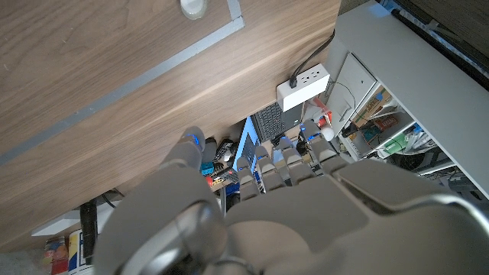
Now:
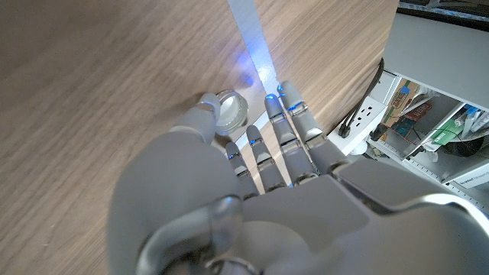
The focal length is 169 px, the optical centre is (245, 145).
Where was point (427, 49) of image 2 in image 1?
[409, 66]
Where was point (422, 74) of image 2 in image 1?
[396, 86]
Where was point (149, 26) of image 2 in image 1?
out of view
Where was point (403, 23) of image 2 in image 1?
[401, 35]
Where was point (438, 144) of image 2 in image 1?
[387, 153]
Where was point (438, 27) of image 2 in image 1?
[426, 49]
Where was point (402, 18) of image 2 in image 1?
[402, 29]
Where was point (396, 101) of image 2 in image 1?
[370, 105]
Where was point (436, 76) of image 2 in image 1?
[405, 91]
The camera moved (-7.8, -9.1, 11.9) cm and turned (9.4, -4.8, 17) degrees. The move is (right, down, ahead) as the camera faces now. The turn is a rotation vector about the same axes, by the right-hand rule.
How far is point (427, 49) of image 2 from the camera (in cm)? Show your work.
Same point in image 1: (409, 66)
Lens distortion: small, but non-square pixels can throw off triangulation
Depth: about 109.5 cm
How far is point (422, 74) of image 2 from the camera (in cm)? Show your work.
Same point in image 1: (396, 86)
Lens distortion: small, but non-square pixels can throw off triangulation
Depth: about 104.4 cm
